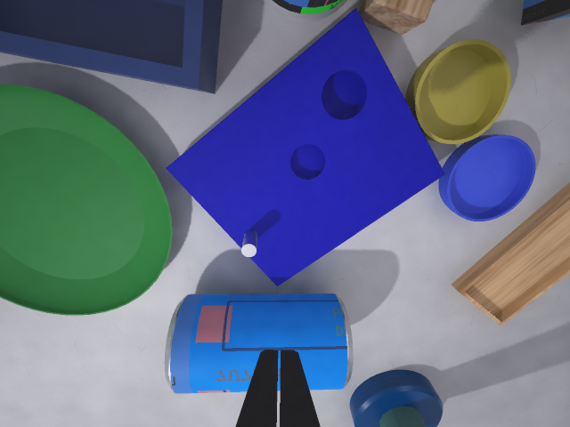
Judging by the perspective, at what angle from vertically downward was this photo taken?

21°

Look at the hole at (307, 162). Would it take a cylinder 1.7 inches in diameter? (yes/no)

no

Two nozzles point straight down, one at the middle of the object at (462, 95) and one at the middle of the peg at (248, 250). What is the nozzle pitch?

6.3 inches

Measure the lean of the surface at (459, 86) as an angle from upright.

90°

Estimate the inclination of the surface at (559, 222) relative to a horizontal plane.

0°

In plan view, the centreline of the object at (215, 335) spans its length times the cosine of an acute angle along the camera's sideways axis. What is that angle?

2°

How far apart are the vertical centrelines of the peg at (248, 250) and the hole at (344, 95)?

4.2 inches

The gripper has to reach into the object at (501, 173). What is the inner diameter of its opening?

2.3 inches

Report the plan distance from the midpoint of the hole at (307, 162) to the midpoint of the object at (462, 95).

4.1 inches

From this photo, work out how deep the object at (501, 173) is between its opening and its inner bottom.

0.4 inches

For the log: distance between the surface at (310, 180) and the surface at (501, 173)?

5.7 inches

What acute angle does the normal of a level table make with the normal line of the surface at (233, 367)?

16°

